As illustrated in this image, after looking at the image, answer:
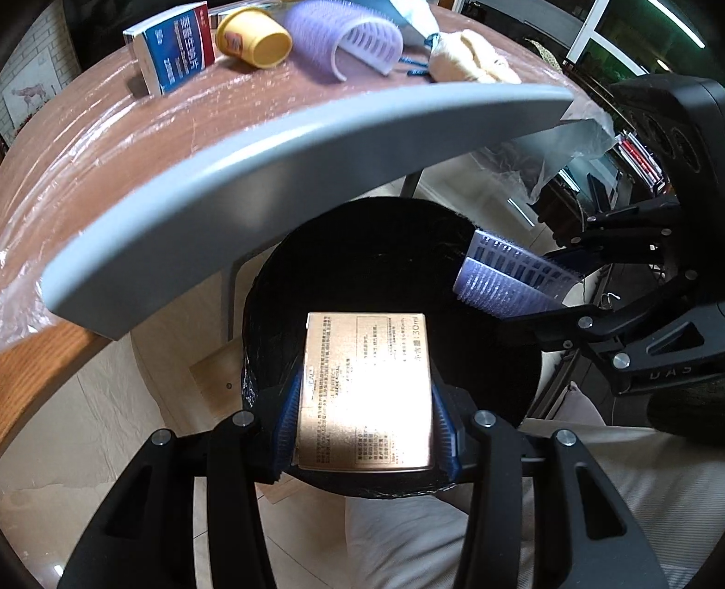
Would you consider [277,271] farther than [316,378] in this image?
Yes

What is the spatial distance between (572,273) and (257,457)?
0.509 feet

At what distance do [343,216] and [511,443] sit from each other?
0.192m

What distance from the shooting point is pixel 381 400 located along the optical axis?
9.3 centimetres

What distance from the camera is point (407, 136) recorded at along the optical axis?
0.272 ft

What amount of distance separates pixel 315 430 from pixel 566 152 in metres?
0.461

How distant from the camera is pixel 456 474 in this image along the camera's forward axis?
0.202 ft

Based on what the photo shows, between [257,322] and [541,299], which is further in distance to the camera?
[257,322]

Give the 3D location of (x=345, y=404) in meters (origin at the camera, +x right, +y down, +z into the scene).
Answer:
(-0.006, 0.038, 0.093)

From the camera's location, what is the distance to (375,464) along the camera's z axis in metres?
0.082

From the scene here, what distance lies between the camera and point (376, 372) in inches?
3.85

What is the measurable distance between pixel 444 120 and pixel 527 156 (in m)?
0.409

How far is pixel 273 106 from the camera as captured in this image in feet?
0.297

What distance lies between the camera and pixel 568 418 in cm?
50.0

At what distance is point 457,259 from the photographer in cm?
23.8

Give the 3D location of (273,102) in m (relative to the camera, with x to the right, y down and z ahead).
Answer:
(-0.036, -0.077, 0.091)

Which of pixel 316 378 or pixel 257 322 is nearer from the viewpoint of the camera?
pixel 316 378

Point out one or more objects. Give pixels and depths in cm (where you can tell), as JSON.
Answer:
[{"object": "gold box", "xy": [362, 389], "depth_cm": 9.5}, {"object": "purple roller", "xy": [343, 35]}, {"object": "table", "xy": [111, 149]}, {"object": "blue box", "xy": [173, 53]}]
